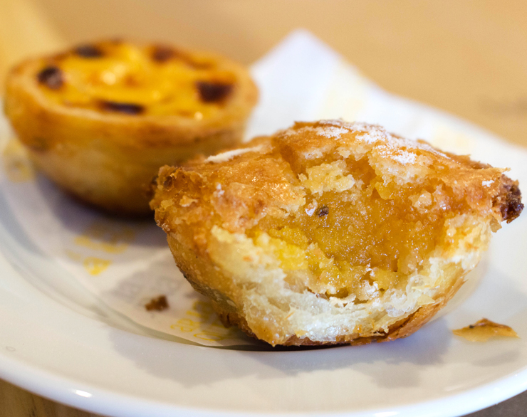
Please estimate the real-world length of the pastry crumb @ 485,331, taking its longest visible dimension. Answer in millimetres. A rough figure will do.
13 millimeters
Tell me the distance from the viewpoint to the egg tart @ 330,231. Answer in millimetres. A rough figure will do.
141 millimeters
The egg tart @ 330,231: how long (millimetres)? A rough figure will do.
71 millimeters
